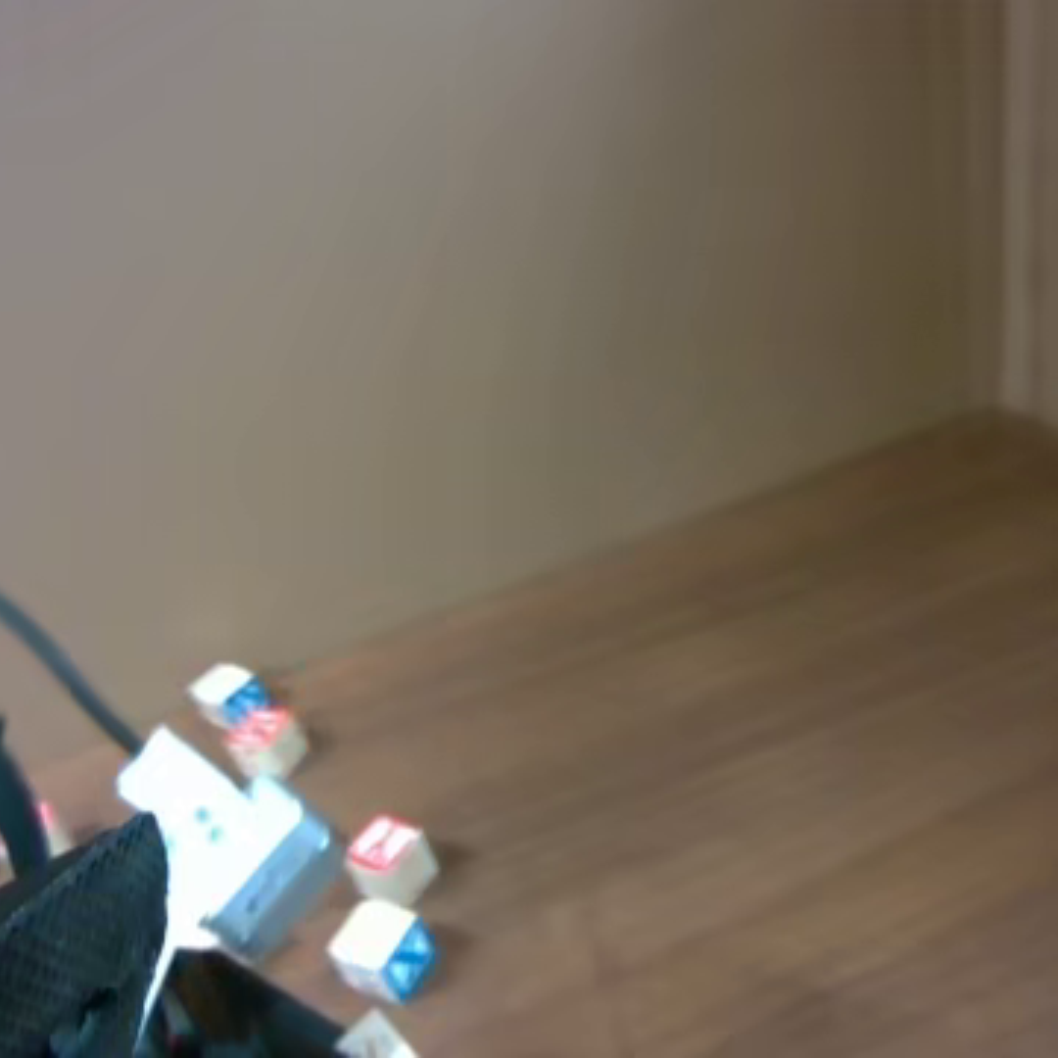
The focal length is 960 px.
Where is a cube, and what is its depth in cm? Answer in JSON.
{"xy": [383, 950], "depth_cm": 42.8}
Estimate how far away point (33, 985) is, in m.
0.074
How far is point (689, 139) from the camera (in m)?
0.624
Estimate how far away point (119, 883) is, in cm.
8.7
